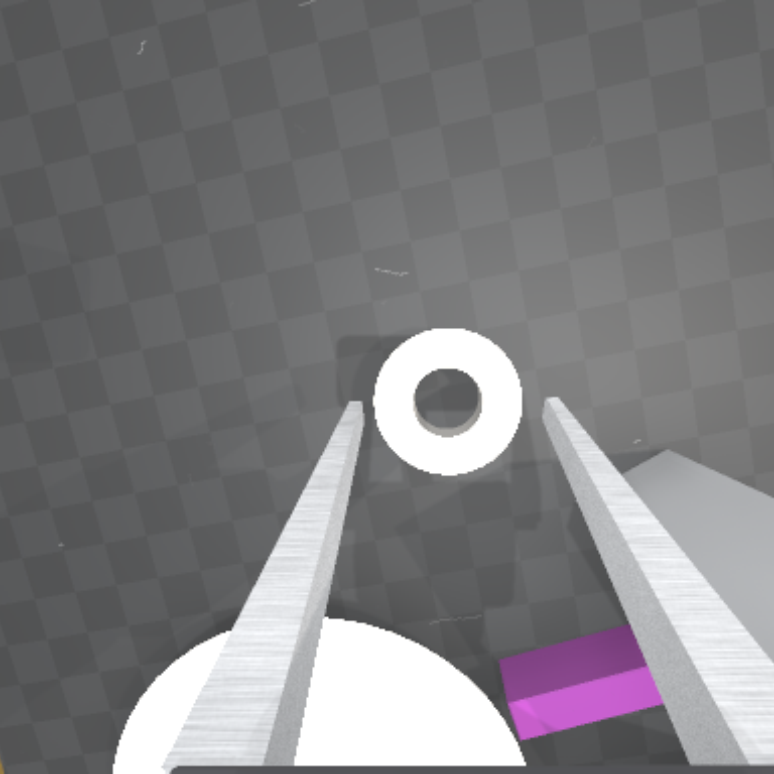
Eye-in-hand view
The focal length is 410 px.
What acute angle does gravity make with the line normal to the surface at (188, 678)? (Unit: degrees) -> 30
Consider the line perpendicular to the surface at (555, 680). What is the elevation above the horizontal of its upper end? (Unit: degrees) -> 1
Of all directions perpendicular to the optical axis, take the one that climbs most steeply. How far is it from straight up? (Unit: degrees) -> 81
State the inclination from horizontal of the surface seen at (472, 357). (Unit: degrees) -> 0
